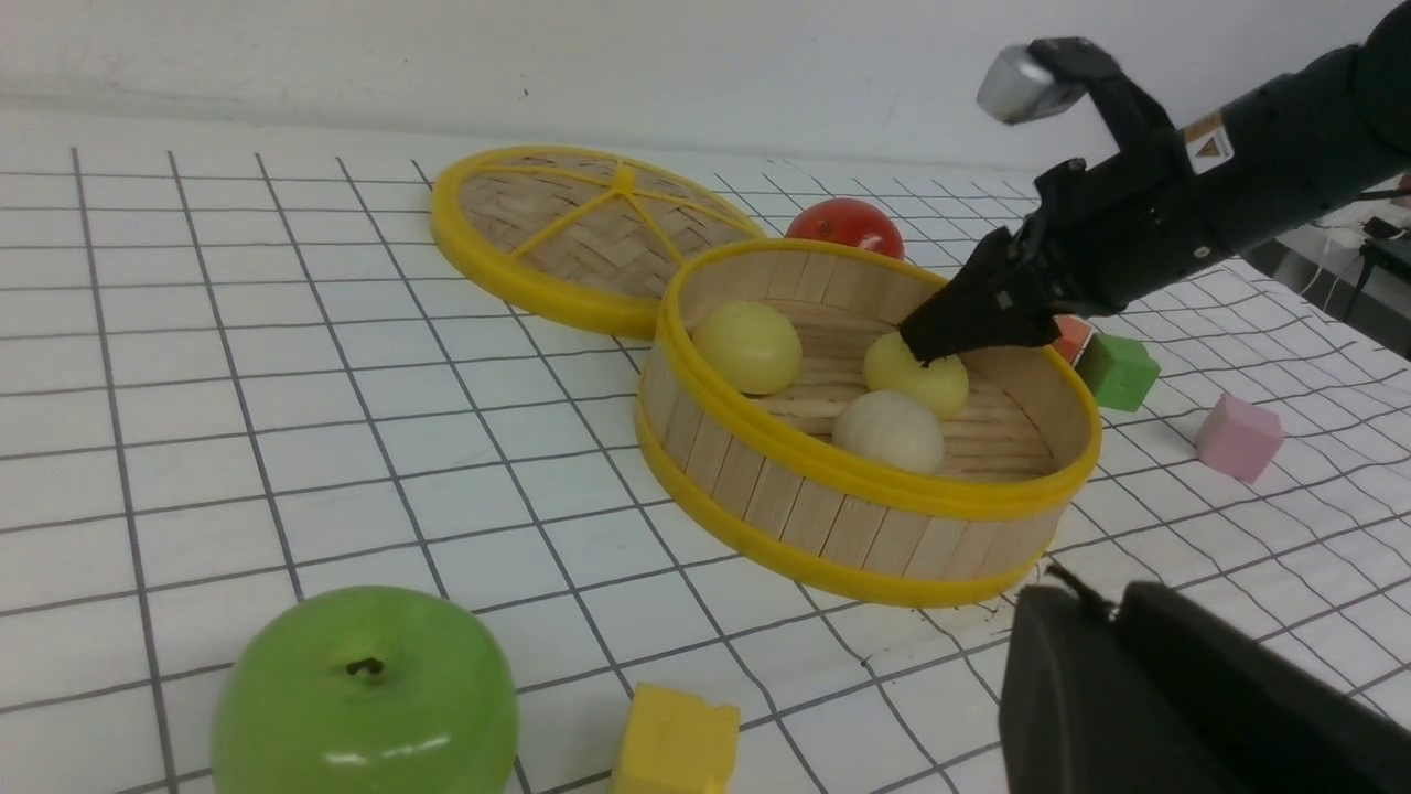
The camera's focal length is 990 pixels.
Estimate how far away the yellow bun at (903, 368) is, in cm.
50.0
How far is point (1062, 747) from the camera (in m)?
0.10
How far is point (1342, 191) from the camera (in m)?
0.36
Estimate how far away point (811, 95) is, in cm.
86.1
